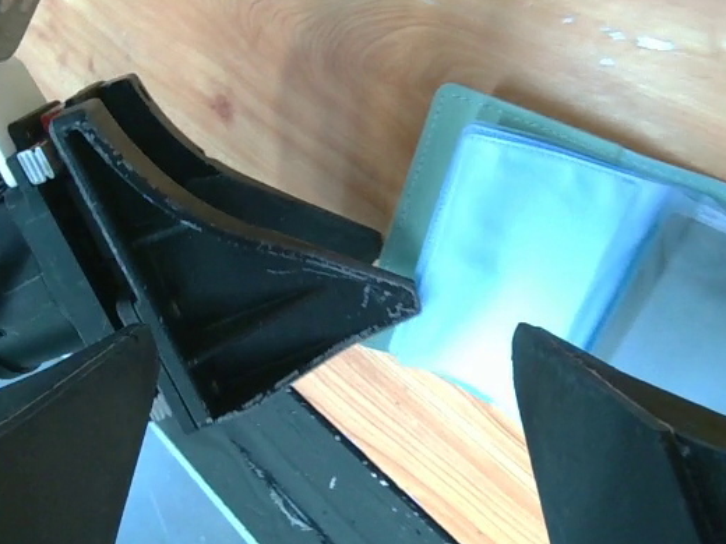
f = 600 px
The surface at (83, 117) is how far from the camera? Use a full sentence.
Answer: Seen from the camera, the surface at (83, 117) lies at a depth of 14.4 centimetres.
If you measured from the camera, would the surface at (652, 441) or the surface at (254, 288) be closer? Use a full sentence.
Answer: Between the surface at (652, 441) and the surface at (254, 288), the one more in the foreground is the surface at (652, 441).
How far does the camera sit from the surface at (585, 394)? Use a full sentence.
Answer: From where the picture was taken, the surface at (585, 394) is about 10.6 centimetres away.
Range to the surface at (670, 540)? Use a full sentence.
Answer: The surface at (670, 540) sits 8.0 centimetres from the camera.
